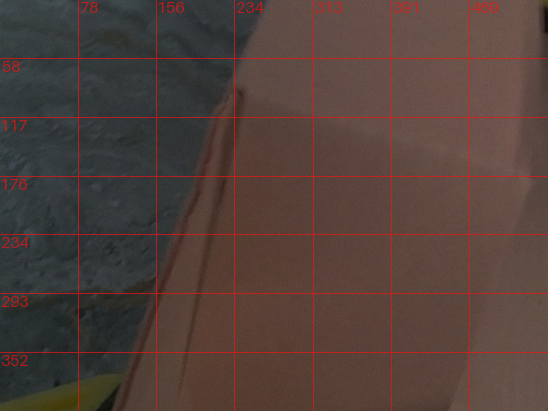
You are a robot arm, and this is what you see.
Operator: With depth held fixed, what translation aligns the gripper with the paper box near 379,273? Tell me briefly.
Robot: 0.4 centimetres to the right and 2.8 centimetres up.
